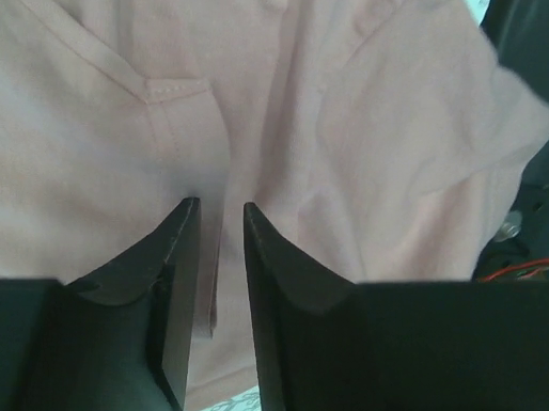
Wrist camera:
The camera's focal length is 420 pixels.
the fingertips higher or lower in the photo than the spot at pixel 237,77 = lower
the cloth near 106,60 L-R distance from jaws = left: 4 centimetres
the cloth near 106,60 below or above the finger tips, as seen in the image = above
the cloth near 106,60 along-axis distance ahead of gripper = 4 centimetres
